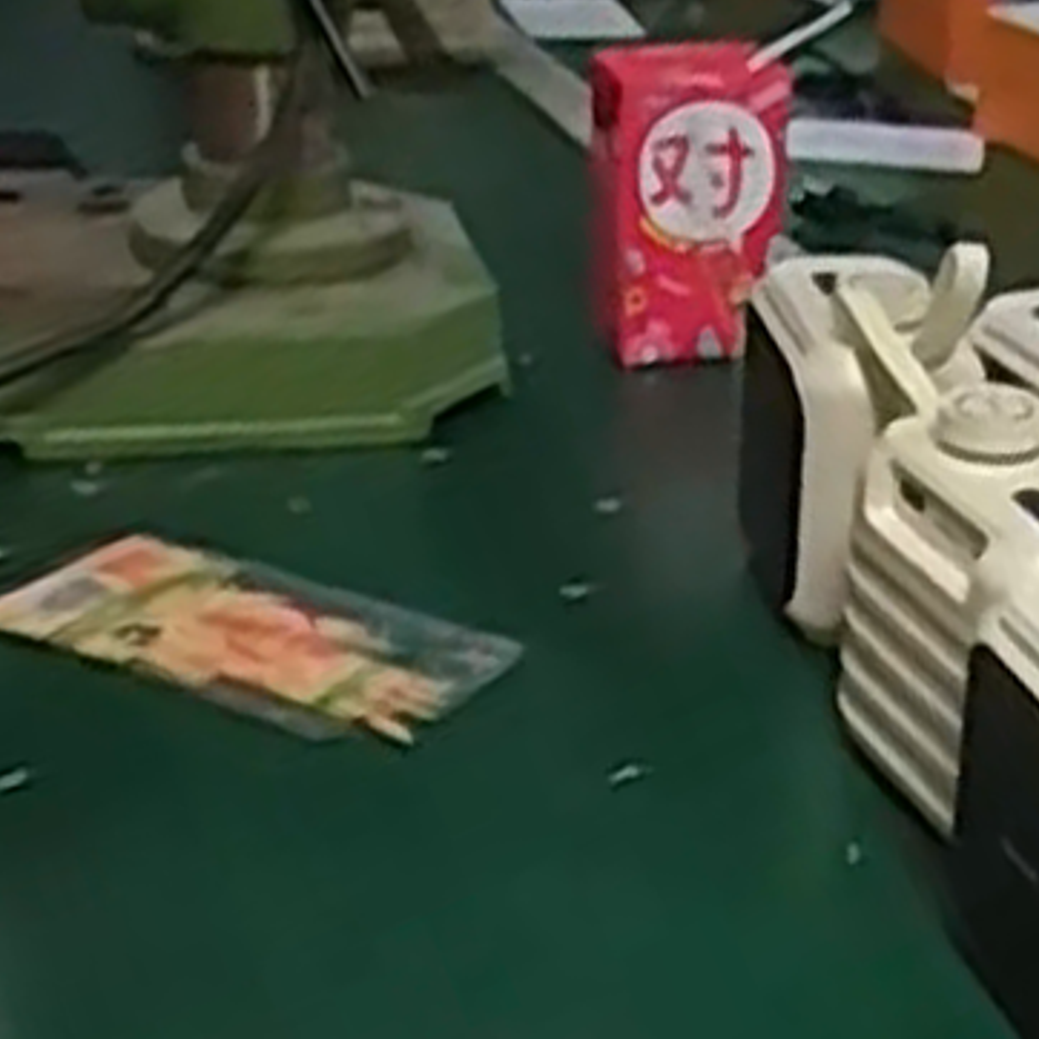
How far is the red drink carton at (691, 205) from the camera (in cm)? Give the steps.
Edges: (689, 41), (689, 363)
True size: about 11.9 cm
Apparent size = 363 - 41 = 322 px
Focal length: about 2250 px
Distance from the camera = focal length * true size / apparent size = 2250 * 11.9 / 322 = 83.2 cm
